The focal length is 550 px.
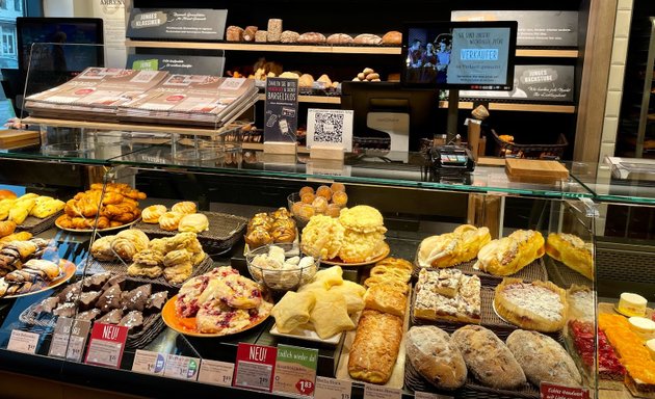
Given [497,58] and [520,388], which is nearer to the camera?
[520,388]

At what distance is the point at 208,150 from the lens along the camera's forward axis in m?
2.01

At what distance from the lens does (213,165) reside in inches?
69.0

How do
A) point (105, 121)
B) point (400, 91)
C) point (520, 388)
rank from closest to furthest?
point (520, 388), point (105, 121), point (400, 91)

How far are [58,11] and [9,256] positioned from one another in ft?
17.1

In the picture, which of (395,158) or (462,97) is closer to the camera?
(395,158)

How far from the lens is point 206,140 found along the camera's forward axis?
2.06 metres

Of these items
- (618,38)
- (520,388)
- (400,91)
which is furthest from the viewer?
(618,38)

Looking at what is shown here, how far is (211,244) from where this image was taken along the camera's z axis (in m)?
1.96

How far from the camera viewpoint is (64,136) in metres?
2.11

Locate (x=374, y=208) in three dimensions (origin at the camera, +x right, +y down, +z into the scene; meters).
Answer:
(0.17, 0.03, 1.95)

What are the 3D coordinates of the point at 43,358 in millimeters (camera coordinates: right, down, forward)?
(-806, 452, 1549)

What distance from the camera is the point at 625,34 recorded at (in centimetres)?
411

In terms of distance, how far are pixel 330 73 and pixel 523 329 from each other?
4.12 meters

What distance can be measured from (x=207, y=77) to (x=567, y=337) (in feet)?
5.04

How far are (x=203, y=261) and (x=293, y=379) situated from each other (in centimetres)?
67

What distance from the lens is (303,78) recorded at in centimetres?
493

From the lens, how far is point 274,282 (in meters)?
1.65

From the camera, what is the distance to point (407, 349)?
1427 mm

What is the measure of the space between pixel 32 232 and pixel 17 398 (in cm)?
67

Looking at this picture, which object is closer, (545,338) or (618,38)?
(545,338)

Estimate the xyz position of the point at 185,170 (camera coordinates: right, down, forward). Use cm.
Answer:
(-45, -9, 173)

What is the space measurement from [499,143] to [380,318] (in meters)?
2.89
